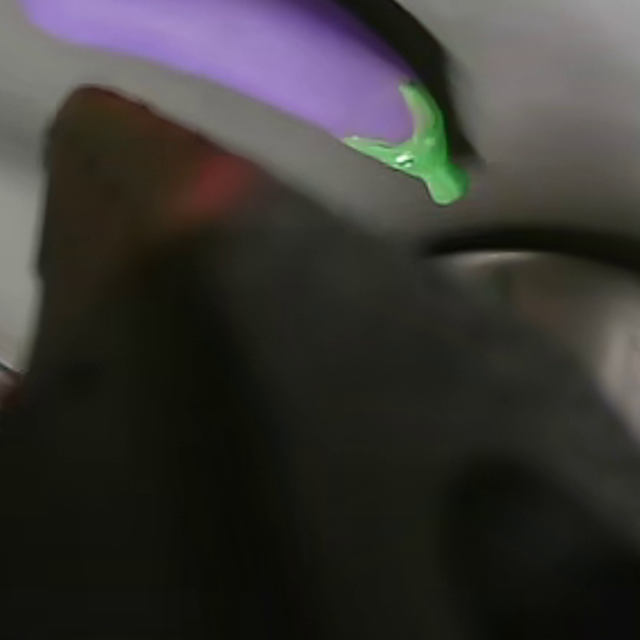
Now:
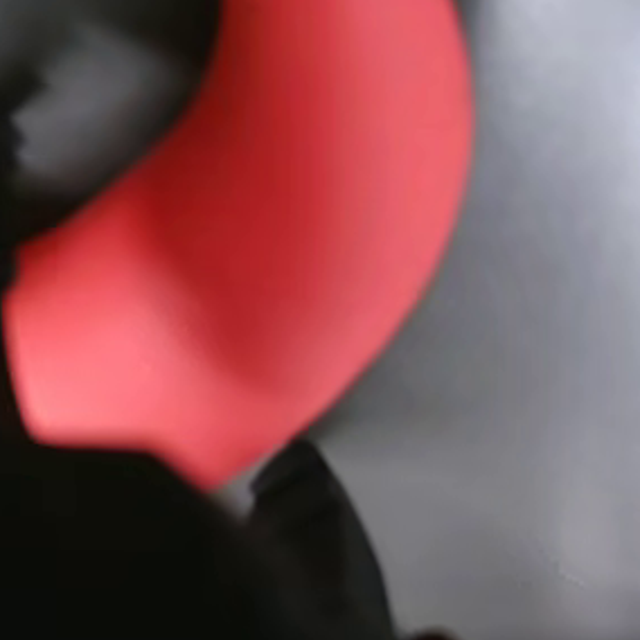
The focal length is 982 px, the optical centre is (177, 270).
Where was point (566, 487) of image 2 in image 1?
out of view
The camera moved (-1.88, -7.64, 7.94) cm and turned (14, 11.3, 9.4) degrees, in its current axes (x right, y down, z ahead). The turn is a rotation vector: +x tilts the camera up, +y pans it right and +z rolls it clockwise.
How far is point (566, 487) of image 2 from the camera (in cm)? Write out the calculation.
Match in image 1: out of view, so can't triangulate
Estimated depth ≈ 14.9 cm
